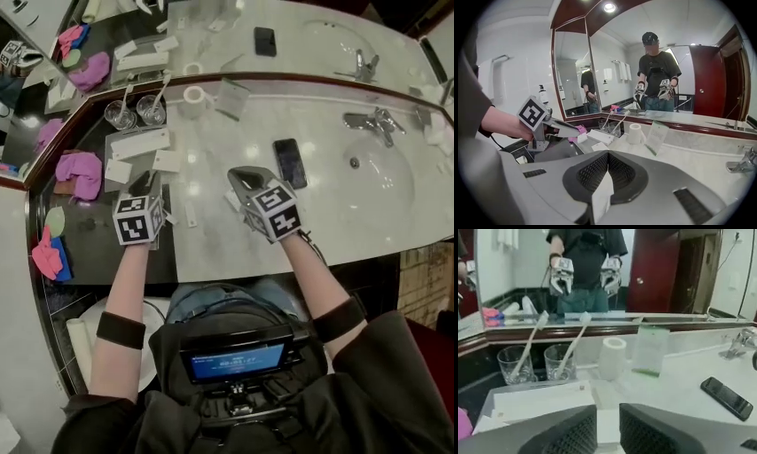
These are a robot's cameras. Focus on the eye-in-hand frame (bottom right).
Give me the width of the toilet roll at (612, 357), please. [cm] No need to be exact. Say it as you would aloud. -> eight centimetres
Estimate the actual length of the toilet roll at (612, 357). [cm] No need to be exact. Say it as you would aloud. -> twelve centimetres
